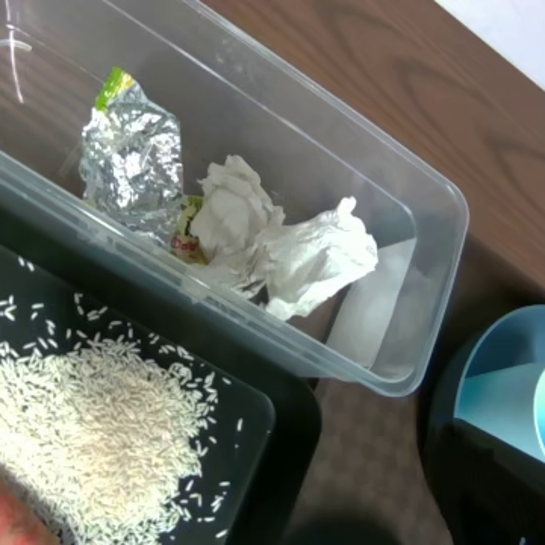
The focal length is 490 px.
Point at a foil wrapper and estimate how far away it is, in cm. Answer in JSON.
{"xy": [132, 133], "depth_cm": 28.5}
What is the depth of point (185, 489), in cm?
28.5
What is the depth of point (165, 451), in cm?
28.5
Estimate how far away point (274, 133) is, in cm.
29.9
